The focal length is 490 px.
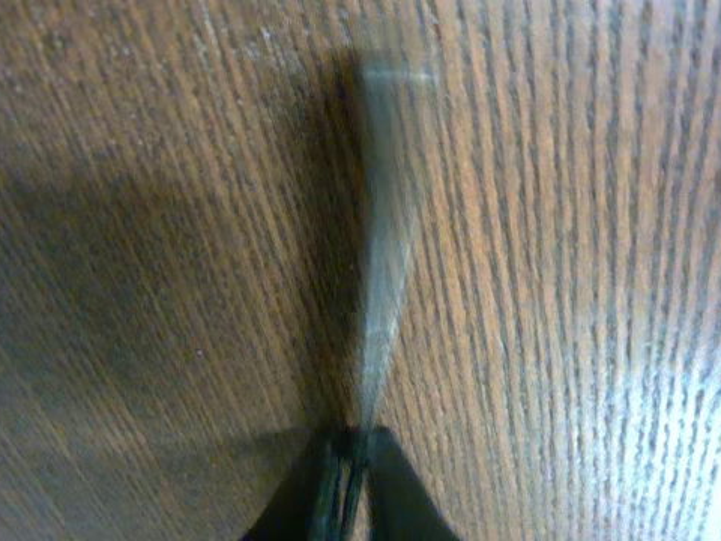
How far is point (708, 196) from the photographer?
0.263ft

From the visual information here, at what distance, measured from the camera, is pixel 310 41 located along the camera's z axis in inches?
2.62

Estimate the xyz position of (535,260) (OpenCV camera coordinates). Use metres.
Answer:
(0.029, -0.002, 0.083)

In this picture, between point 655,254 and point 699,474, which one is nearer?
point 655,254

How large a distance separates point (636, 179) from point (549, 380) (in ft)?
0.130

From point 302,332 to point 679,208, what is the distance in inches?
2.62

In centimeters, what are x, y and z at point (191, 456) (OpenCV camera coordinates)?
(-3.3, 3.6, 9.5)

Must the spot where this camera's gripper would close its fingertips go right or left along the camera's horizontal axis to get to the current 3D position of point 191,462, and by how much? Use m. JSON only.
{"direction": "left", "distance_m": 0.031}

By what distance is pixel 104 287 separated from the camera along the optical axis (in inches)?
3.10

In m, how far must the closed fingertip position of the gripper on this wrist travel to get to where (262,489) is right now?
0.021

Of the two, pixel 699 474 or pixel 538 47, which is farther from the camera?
pixel 699 474

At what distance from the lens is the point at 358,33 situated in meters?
0.067

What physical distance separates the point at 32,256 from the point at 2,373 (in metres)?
0.025

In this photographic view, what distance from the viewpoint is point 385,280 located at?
0.270ft

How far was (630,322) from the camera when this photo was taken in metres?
0.089

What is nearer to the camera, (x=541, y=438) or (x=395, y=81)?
(x=395, y=81)

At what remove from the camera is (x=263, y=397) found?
0.296 feet

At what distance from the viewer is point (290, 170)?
73mm

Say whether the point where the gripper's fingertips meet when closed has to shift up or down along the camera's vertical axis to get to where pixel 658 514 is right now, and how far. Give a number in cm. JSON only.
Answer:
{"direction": "down", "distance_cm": 2.1}

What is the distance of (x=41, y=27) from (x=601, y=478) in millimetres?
129

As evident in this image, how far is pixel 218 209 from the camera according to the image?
2.96 inches

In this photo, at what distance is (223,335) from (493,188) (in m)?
0.051

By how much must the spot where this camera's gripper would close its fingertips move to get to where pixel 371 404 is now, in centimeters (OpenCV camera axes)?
(0.5, -0.9, -0.2)

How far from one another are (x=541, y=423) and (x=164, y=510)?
0.079m

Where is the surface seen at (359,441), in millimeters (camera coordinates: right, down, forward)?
(0, 34, 96)
